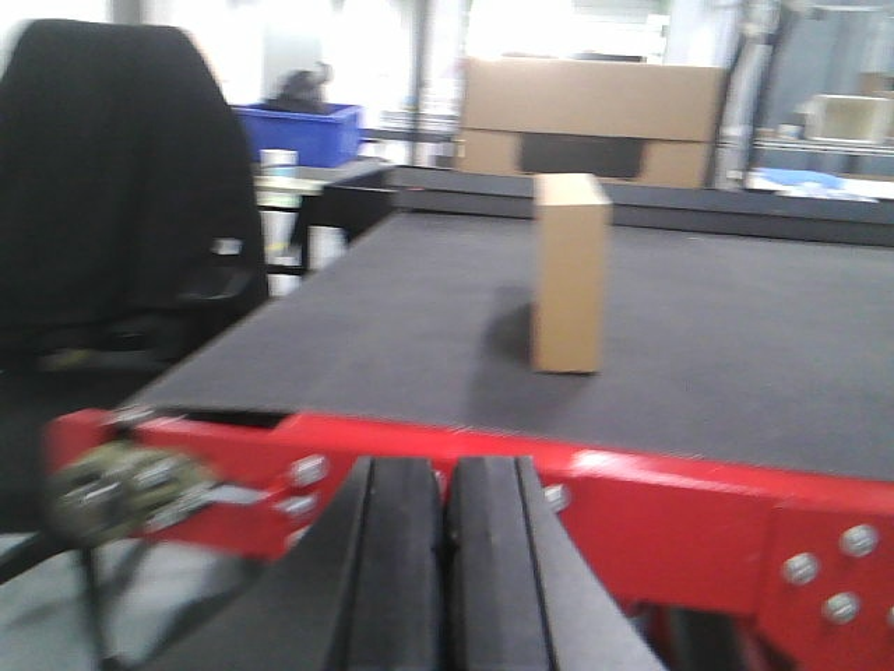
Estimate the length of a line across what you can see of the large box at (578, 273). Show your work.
Actual size ≈ 5.4 cm
Edges: (537, 272), (605, 274)
Size in the image = √((605 - 537)² + (274 - 272)²) = 68 px
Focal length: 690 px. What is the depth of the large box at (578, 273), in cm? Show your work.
Depth = focal length × actual size / size in the image = 690 × 5.4 / 68 = 54.8 cm
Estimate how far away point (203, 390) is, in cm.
51.4
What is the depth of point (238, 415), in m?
0.47
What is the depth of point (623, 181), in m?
1.28
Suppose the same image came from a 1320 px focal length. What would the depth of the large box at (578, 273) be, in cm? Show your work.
Depth = focal length × actual size / size in the image = 1320 × 5.4 / 68 = 104.8 cm
